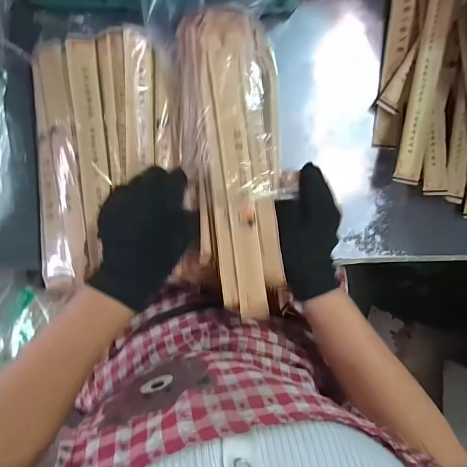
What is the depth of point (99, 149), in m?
0.341
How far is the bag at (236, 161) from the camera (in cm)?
33.8
